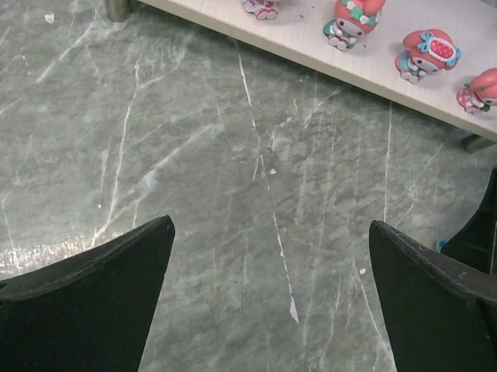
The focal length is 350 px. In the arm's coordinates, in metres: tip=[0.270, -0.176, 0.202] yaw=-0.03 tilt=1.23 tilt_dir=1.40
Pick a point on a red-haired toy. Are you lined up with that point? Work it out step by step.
Red-haired toy: at (358, 5)
Where the gripper would land if lowered vertically: (201, 265)
Gap right in the image: about 0.099 m
Gap up in the image: about 0.218 m
Image right, in the arm's axes = (cos(yaw), sin(yaw)) = (cos(-0.03), sin(-0.03)) = (1.000, -0.030)
Image up, in the arm's axes = (-sin(yaw), cos(yaw)) = (0.030, 1.000)
Move = gap right * image right + gap up * image up = 0.099 * (1.000, -0.030) + 0.218 * (0.030, 1.000) = (0.106, 0.215) m
New position = tip + move = (0.270, -0.176) + (0.106, 0.215) = (0.376, 0.039) m
Length of the move = sqrt(0.106^2 + 0.215^2) = 0.240 m
Lined up (within 0.02 m)? 0.240 >= 0.02, so no
